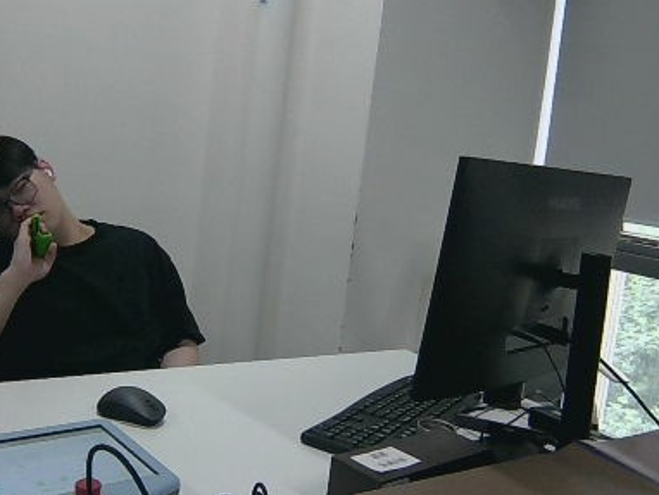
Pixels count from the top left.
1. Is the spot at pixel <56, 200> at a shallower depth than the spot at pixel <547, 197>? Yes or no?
no
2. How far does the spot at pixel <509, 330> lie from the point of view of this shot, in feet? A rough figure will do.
4
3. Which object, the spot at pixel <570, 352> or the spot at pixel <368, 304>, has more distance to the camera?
spot at pixel <368, 304>
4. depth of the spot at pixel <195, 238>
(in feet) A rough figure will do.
9
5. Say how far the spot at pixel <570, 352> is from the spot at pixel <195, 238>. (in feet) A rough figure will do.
6
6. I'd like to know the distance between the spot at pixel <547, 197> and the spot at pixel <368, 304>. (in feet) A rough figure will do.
4
